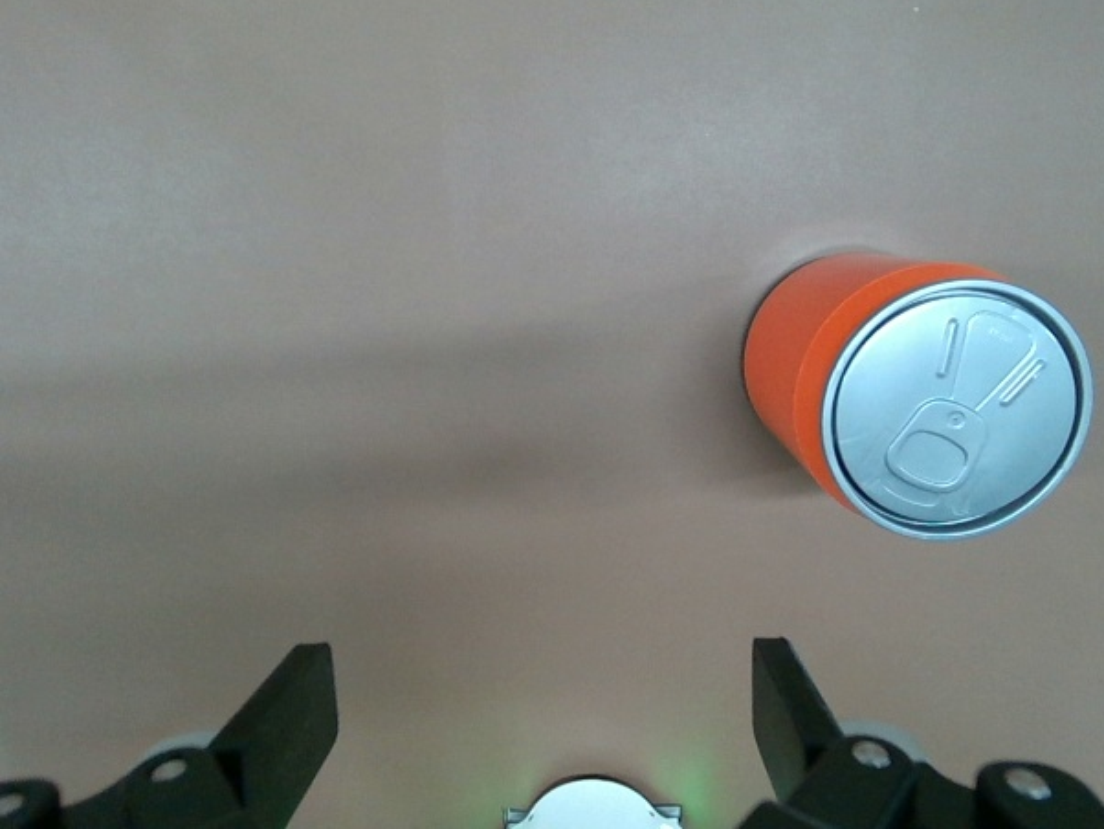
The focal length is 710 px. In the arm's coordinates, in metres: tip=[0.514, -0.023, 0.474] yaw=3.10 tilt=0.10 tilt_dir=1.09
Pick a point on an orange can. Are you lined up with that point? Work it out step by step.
Orange can: pixel (923, 384)
Going straight down, the gripper lands at: (597, 345)
Gap right in the image ≈ 0.216 m
Gap up in the image ≈ -0.002 m
Image right, in the arm's axes = (cos(yaw), sin(yaw)) = (cos(3.10), sin(3.10)) = (-0.999, 0.042)
Image up, in the arm's axes = (-sin(yaw), cos(yaw)) = (-0.042, -0.999)
Move = gap right × image right + gap up × image up = 0.216 × (-0.999, 0.042) + (-0.002) × (-0.042, -0.999) = (-0.216, 0.011) m
Target = tip + move = (0.514, -0.023) + (-0.216, 0.011) = (0.298, -0.012) m
Distance to move = √((-0.216)² + 0.011²) = 0.216 m
Lined up (within 0.02 m)? 0.216 ≥ 0.02, so no
